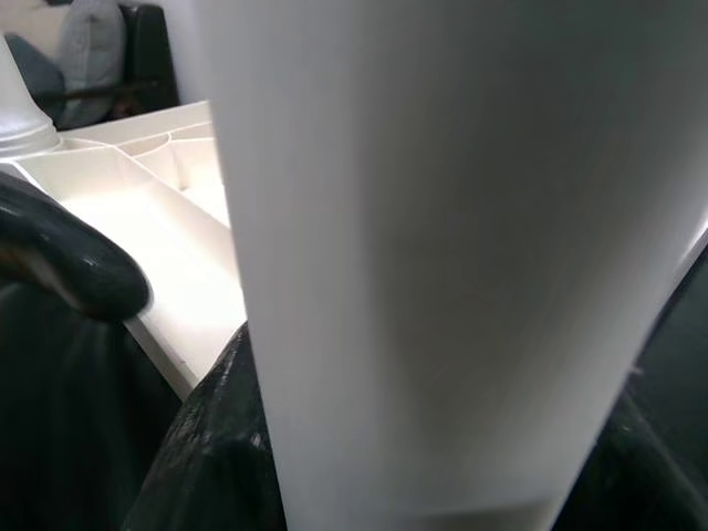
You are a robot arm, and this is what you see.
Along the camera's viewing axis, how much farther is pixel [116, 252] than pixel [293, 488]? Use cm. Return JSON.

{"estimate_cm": 3.7}

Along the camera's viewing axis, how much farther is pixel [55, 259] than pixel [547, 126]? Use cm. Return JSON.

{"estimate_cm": 5.4}

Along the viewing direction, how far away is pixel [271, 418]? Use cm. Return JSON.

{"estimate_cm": 6.1}

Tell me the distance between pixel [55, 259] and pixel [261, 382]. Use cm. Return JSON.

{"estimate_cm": 6.4}

